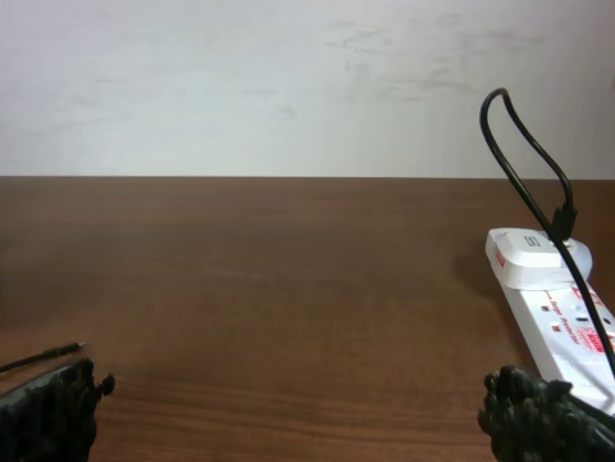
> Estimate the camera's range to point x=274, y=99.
~0.57 m
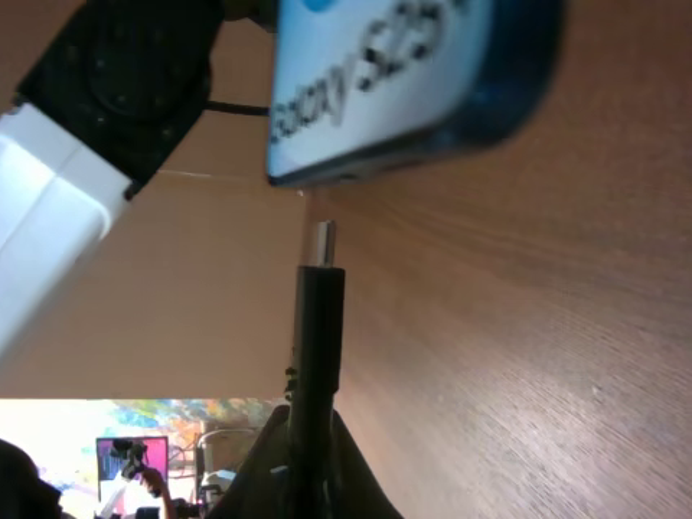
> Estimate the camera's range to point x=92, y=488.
~2.10 m
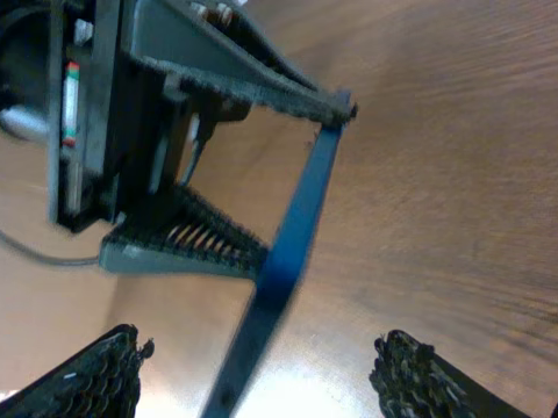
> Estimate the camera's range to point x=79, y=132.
~0.14 m
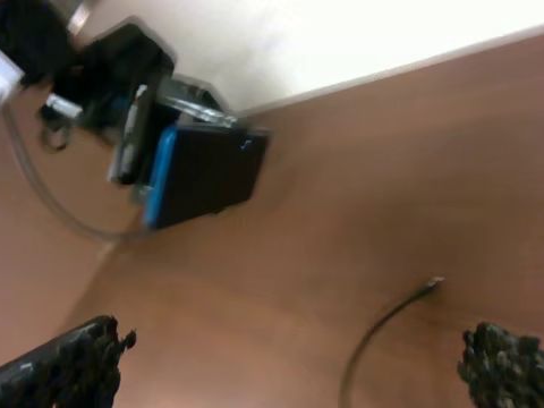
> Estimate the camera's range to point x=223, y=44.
~0.73 m
